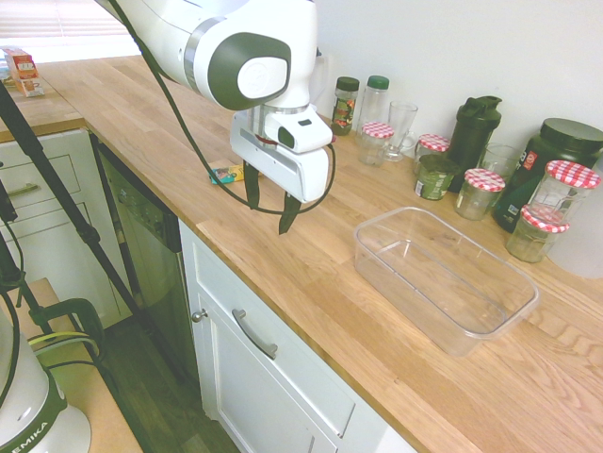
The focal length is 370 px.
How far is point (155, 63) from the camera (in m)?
0.467
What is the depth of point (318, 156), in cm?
51.4
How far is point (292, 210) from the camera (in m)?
0.597
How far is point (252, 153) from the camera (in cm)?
59.4
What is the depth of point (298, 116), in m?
0.509
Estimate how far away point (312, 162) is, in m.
0.507
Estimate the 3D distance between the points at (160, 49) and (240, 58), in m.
0.120
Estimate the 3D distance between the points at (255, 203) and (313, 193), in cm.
17.3
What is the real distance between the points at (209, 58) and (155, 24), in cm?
9.8
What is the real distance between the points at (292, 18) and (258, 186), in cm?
29.0
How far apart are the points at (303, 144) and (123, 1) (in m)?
0.248
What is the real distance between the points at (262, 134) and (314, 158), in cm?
8.1
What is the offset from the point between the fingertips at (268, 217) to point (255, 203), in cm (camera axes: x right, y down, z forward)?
-2.5, -2.6, 1.6
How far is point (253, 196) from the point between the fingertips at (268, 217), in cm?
4.6
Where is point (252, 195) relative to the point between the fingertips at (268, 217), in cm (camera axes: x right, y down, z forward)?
-3.0, -3.8, -0.1
